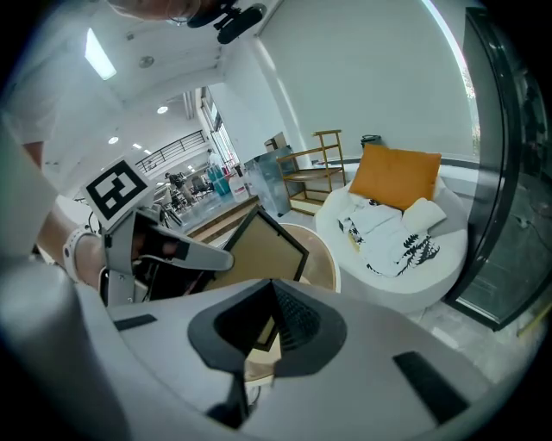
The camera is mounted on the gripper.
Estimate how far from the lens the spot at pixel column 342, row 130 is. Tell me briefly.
About 1.06 m from the camera.
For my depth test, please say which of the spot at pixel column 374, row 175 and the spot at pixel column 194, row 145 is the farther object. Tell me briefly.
Farther: the spot at pixel column 194, row 145
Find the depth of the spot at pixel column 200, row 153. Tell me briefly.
Approximately 5.69 m.
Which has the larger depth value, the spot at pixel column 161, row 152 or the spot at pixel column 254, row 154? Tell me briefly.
Farther: the spot at pixel column 161, row 152
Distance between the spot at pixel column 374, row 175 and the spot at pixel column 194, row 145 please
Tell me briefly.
It comes to 7.48 m.
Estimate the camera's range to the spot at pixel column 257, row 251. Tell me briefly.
Approximately 0.20 m.
